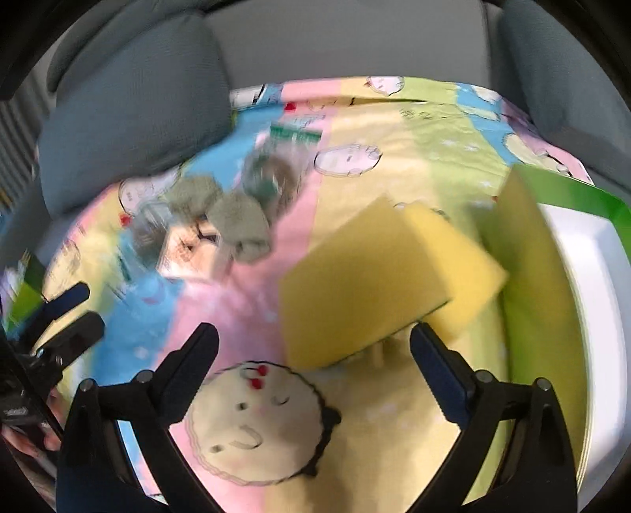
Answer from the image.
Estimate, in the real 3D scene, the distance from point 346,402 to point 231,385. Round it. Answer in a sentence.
The actual distance between point 346,402 and point 231,385 is close to 8 cm.

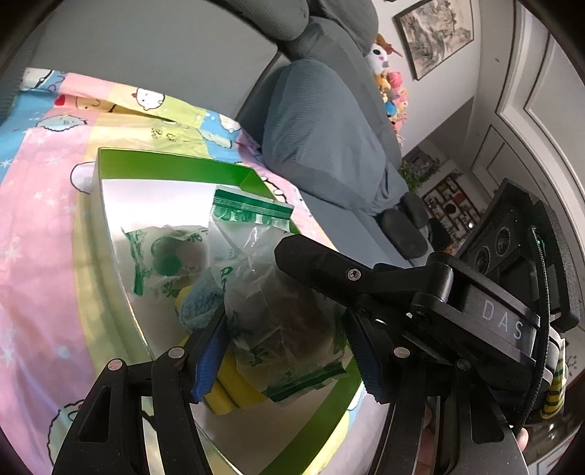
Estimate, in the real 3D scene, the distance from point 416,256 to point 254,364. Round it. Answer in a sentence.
The actual distance between point 416,256 and point 254,364 is close to 142 cm.

